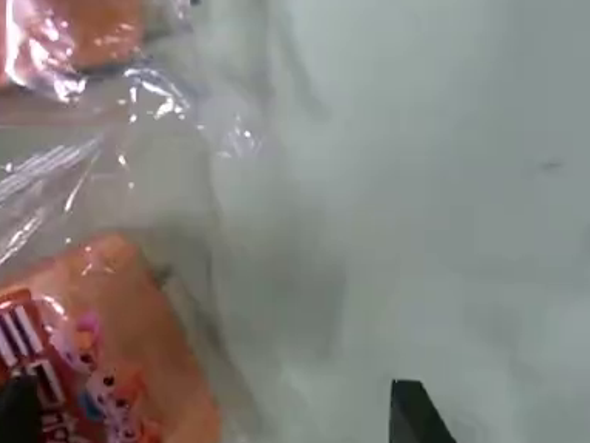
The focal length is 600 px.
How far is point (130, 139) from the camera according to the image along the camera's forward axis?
168 millimetres

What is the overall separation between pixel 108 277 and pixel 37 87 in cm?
4.9

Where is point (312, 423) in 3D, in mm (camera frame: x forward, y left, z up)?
(187, -5, -62)

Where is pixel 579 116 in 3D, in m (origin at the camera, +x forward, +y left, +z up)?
(0.147, -0.068, 0.025)

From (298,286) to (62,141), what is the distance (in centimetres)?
8.1

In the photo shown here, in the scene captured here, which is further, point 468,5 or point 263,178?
point 263,178

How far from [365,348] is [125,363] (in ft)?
0.223

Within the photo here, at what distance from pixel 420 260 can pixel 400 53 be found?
55mm

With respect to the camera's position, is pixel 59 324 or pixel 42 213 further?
pixel 42 213

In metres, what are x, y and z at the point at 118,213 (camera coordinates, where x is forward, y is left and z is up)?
(0.175, 0.053, 0.002)

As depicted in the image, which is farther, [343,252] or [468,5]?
[343,252]

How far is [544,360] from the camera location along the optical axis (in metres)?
0.167

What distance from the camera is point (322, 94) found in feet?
0.511

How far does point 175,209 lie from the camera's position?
0.565ft

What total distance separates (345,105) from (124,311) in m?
0.077

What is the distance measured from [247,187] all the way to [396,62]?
0.052 meters

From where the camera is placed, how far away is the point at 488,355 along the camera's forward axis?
17.0 centimetres

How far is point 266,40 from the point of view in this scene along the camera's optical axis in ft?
0.504

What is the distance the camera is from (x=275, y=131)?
16.1 cm

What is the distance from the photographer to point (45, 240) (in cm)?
18.1

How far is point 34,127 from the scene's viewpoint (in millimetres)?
171
